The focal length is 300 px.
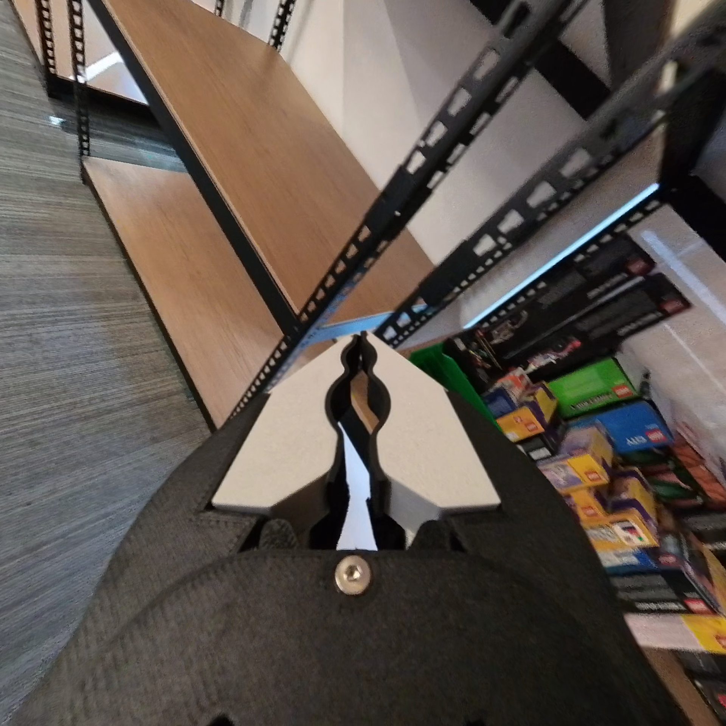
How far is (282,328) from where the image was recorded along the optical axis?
560 millimetres

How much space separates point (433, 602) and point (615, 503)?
57.5cm

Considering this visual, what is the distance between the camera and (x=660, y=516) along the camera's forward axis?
0.512m

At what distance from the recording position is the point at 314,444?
0.079 meters

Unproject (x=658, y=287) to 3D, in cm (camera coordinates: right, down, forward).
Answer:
(45.3, -11.6, 46.7)

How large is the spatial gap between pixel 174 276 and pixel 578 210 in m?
1.241

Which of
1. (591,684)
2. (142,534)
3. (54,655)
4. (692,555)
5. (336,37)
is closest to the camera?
(591,684)

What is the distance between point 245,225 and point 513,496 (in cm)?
63.2

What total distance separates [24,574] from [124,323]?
0.684 m

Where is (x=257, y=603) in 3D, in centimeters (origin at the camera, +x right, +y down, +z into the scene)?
(-1.6, 3.7, 4.7)

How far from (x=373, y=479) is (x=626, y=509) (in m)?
0.545

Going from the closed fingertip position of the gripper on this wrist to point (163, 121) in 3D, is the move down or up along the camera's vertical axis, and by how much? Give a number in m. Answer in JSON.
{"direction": "up", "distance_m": 0.506}

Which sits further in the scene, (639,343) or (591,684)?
(639,343)

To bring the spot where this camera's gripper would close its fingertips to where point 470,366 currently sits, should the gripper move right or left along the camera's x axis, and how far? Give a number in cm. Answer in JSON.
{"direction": "right", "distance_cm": 18.9}

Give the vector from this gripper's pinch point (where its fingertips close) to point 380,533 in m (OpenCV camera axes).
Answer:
(0.029, 0.287, 0.334)

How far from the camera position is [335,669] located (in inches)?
1.61

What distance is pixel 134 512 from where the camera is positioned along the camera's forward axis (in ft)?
2.553

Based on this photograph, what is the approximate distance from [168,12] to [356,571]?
1356mm

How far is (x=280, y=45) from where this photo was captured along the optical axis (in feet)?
3.808

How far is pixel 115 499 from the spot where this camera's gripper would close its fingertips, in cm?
95.1

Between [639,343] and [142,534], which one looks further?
[639,343]

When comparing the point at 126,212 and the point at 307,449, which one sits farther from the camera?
the point at 126,212

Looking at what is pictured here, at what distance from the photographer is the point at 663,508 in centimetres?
52.3

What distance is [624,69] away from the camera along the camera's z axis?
1.126 feet

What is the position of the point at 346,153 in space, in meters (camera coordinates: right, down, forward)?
(-0.057, -0.722, 1.051)

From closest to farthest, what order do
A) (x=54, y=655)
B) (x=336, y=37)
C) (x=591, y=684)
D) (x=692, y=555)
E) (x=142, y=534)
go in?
(x=591, y=684) < (x=142, y=534) < (x=692, y=555) < (x=54, y=655) < (x=336, y=37)

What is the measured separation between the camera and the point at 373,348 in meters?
0.118
